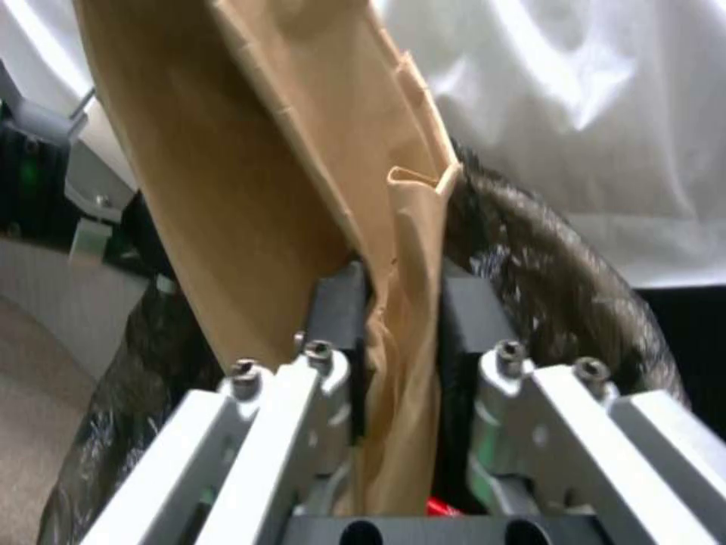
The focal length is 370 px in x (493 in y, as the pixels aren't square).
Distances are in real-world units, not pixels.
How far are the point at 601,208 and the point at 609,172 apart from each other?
2.1 centimetres

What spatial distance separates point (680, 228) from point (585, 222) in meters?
0.056

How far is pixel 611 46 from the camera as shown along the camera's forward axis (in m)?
0.235

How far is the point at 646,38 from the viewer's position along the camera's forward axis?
0.228 meters

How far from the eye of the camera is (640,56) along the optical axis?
9.05 inches

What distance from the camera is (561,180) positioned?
0.260m

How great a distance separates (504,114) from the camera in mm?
258

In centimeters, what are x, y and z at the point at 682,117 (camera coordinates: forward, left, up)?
(22.9, -20.0, 7.3)

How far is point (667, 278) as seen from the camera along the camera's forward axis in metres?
0.249

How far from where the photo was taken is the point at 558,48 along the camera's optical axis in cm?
24.4

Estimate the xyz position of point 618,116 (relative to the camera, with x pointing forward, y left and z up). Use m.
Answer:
(0.238, -0.167, 0.076)

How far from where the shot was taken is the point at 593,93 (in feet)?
0.787

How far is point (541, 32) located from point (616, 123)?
0.067m

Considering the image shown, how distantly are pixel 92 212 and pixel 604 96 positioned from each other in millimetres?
347

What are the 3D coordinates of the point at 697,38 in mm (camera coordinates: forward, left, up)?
(218, -200, 105)

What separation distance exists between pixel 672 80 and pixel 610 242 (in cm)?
8.4

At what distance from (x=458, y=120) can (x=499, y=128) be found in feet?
0.095

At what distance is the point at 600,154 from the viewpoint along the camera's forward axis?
247 mm
